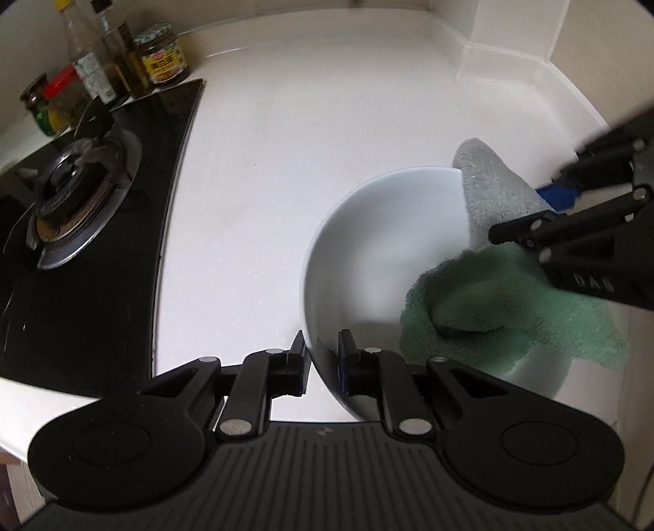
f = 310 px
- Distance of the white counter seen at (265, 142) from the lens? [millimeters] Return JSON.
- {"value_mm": 293}
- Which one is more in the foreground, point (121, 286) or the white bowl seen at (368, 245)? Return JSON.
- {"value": "white bowl seen at (368, 245)"}
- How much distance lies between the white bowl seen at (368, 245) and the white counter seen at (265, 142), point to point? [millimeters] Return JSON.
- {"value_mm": 182}
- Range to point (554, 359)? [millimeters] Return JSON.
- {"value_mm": 132}
